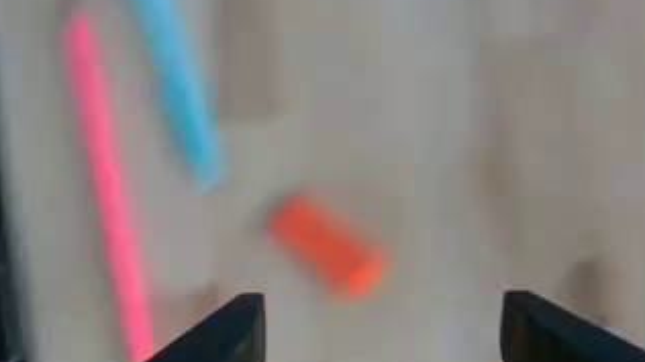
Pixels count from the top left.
With the camera at the origin and axes x right, y down, z forward, what are the coordinates of the orange-red eraser in cm?
-0.2, 1.5, 28.2
